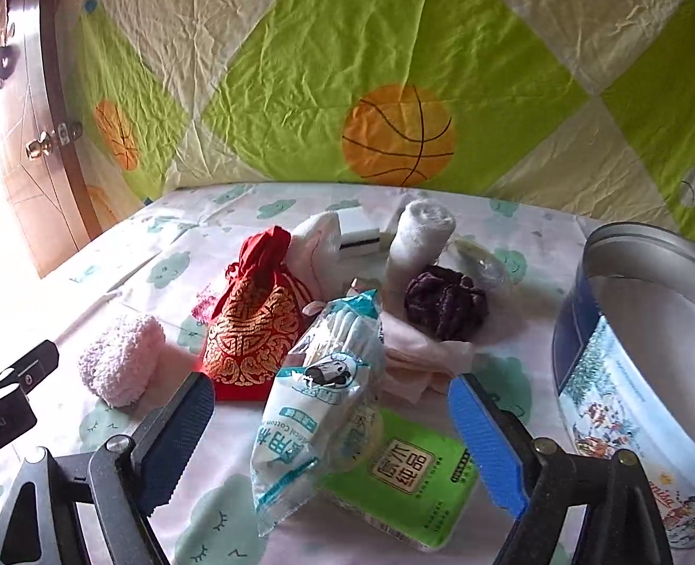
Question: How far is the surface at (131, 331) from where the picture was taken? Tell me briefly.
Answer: 0.189 meters from the camera.

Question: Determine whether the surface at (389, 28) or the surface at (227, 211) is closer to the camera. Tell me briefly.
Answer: The surface at (389, 28).

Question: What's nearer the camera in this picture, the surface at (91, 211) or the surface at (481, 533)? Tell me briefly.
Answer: The surface at (481, 533) is nearer.

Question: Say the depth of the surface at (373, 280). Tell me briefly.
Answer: That's 0.278 meters.

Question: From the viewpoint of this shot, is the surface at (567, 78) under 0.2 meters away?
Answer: no

